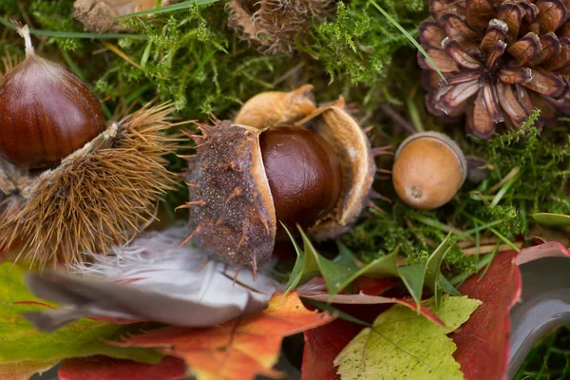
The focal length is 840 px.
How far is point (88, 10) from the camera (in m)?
0.240
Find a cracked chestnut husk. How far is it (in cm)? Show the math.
Position in the image: (277, 176)
Endpoints: (190, 219), (365, 134)
Span in the image = sqrt((365 - 190)^2 + (219 - 134)^2) = 195 px
True span: about 5.2 cm
Depth = focal length * true span / span in the image = 840 * 5.2 / 195 = 22.4 cm
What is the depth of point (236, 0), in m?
0.235
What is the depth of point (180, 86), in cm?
24.5
